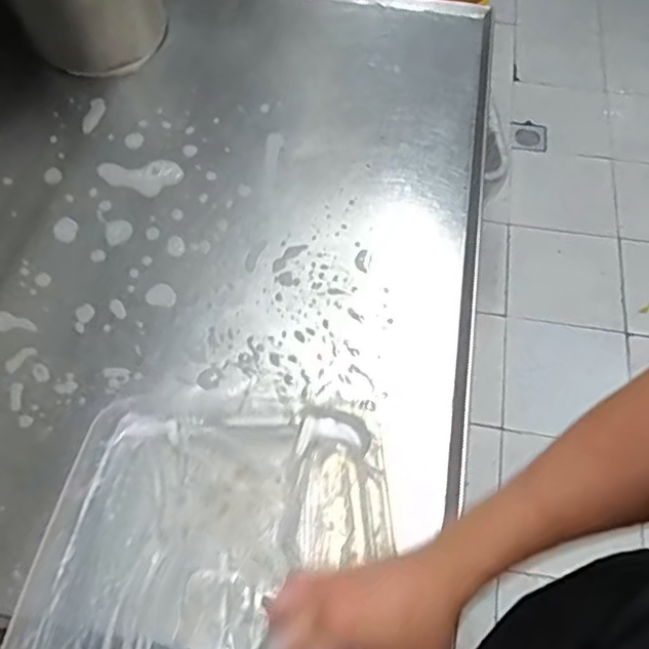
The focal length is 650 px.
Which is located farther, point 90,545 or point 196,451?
point 196,451

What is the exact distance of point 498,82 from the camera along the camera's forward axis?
201.9cm

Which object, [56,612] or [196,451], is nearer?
[56,612]

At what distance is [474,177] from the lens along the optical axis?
763mm

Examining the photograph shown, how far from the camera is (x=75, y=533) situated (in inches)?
21.80

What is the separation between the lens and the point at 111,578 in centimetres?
52.0

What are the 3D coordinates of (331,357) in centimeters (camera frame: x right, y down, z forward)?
(0.8, 3.2, 66.9)

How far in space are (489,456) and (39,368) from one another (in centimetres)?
109.2

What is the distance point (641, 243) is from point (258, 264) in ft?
4.47

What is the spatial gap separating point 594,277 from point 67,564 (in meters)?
1.56

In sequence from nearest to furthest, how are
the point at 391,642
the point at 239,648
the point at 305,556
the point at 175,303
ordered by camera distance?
the point at 391,642, the point at 239,648, the point at 305,556, the point at 175,303

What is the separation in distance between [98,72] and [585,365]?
127.3cm

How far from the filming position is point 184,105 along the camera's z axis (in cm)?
83.9

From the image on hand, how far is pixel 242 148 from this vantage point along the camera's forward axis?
808mm

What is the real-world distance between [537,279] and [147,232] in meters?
1.28

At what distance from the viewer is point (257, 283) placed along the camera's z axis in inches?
28.04

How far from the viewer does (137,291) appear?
708mm

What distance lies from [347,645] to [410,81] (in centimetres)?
68.5

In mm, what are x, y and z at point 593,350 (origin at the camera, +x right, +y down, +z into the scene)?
(661, 61, 1575)

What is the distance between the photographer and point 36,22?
0.81 meters

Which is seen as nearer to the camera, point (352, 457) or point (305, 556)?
point (305, 556)

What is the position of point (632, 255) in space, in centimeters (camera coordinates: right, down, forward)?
(83.3, -18.7, 170.9)

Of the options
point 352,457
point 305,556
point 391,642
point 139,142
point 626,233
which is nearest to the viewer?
point 391,642
